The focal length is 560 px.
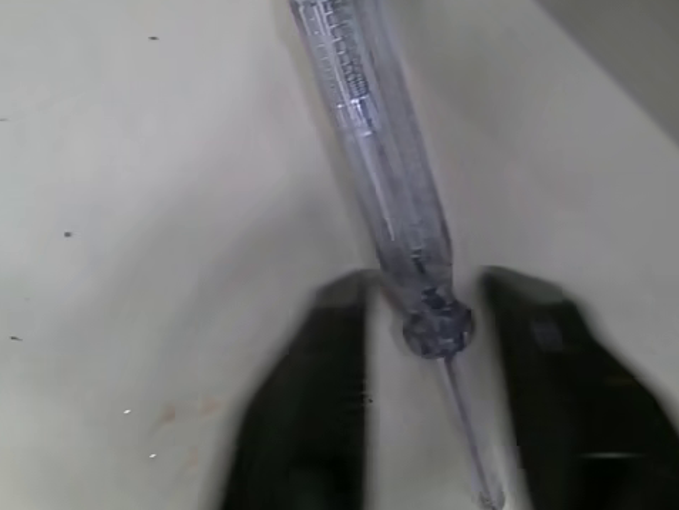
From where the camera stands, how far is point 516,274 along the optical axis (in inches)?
3.84

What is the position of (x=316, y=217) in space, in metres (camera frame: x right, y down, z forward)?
(-0.004, -0.006, 0.096)

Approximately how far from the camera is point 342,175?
94 millimetres

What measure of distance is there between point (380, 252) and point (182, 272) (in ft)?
0.12

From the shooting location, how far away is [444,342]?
95mm

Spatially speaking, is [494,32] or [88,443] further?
[88,443]

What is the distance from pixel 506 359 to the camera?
0.261 feet

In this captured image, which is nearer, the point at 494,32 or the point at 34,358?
the point at 494,32

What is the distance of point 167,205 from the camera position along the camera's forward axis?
0.10 metres

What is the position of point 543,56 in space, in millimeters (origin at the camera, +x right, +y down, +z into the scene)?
(33, -32, 87)

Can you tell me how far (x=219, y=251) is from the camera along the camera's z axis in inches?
3.89

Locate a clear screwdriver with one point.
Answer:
(367, 128)

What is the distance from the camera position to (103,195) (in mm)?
98

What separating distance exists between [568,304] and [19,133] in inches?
3.62

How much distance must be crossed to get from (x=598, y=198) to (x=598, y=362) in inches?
1.38

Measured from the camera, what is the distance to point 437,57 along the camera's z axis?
90mm

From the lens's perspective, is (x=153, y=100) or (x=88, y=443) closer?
(x=153, y=100)

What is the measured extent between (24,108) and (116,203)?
0.80 inches
